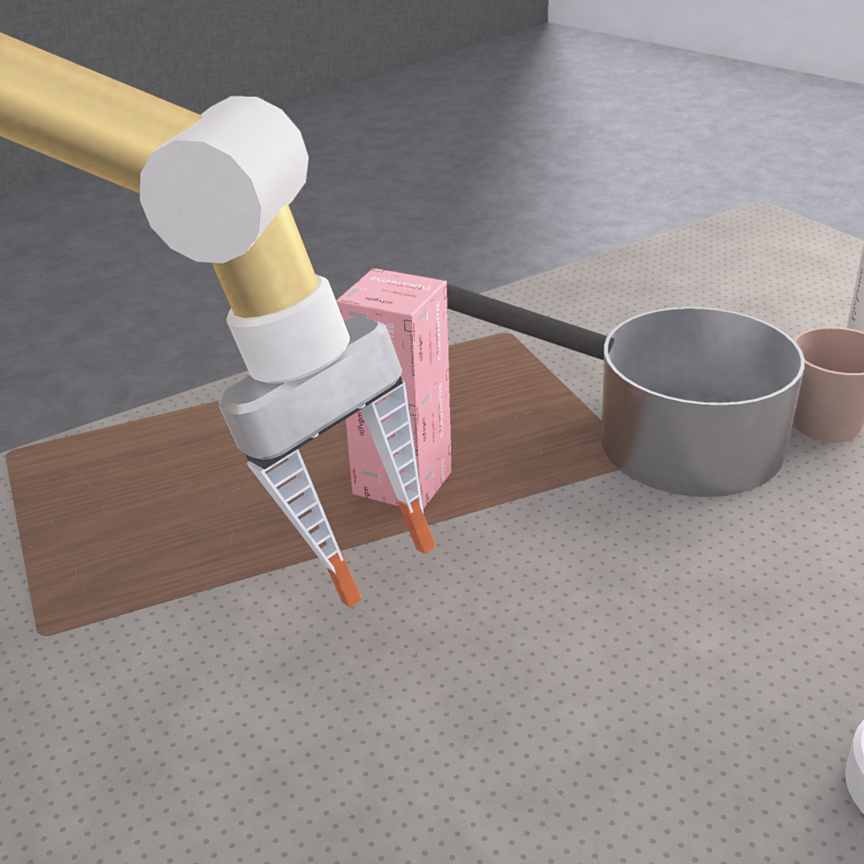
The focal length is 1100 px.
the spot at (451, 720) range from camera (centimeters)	75.0
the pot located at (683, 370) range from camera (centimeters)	106.2
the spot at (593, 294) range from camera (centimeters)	126.7
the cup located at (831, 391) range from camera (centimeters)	96.9
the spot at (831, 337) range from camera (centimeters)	102.4
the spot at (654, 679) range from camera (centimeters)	77.5
